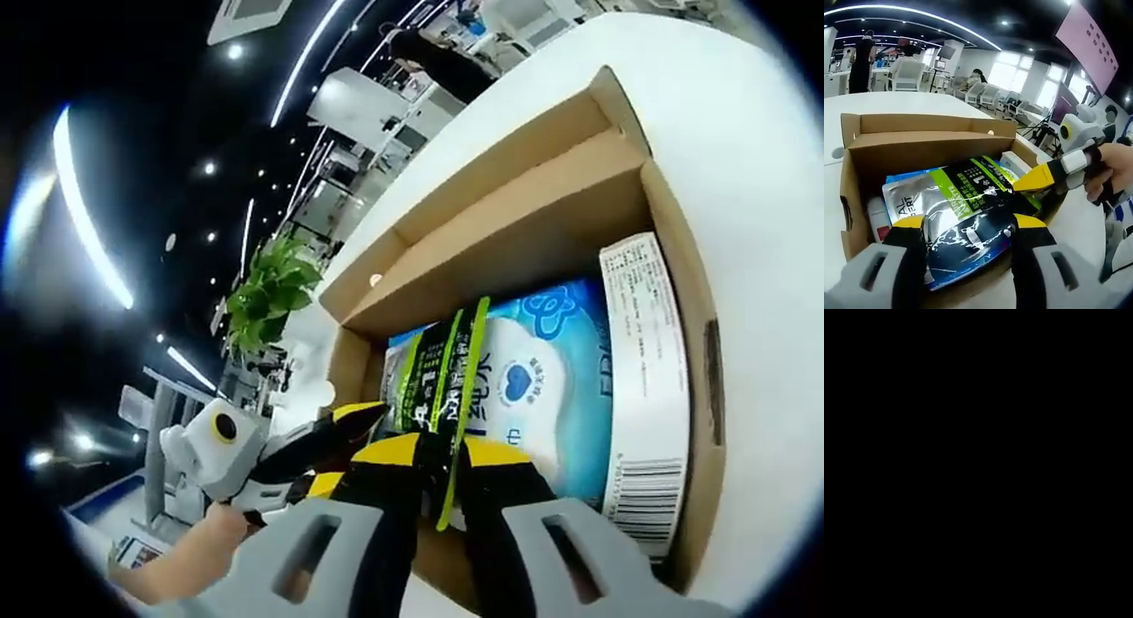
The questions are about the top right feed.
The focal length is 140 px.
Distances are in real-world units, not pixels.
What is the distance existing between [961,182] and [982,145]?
3.37 inches

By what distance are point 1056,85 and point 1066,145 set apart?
4.71 metres

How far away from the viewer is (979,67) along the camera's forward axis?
492.2 centimetres

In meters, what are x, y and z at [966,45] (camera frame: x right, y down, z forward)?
(-0.429, -5.065, 4.837)

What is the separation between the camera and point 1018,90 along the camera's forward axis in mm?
4375

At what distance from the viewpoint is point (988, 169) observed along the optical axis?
0.19 meters

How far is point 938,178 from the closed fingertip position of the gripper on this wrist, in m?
0.05

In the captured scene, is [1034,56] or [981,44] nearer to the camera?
[1034,56]

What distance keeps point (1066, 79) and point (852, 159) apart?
0.94 metres

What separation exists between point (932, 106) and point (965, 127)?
0.29 m

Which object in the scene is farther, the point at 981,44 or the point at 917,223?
the point at 981,44

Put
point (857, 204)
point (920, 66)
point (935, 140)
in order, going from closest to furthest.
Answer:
point (857, 204) → point (935, 140) → point (920, 66)

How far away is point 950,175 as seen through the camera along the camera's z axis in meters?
0.17

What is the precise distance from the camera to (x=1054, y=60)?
3.22m

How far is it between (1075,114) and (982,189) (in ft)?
2.99

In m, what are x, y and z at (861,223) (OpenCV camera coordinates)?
(-0.107, 0.064, 0.078)

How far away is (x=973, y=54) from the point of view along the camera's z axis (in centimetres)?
494.6

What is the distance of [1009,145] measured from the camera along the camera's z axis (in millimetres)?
278

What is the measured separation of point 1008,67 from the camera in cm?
434.4

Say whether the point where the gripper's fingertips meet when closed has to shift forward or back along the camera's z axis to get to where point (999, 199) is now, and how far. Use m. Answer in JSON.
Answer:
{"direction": "forward", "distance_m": 0.031}

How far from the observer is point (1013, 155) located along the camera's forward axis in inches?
10.51

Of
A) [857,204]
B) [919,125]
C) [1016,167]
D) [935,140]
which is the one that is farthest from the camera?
[919,125]

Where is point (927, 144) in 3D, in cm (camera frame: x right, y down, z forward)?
(-6.3, -1.2, 15.9)

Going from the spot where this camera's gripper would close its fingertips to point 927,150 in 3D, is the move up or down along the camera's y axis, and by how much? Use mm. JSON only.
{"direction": "up", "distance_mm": 57}

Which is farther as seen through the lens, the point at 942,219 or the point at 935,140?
the point at 935,140

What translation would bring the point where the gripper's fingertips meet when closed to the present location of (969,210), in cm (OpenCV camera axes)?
(0.4, 0.6, 0.9)

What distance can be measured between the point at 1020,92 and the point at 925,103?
15.096 feet
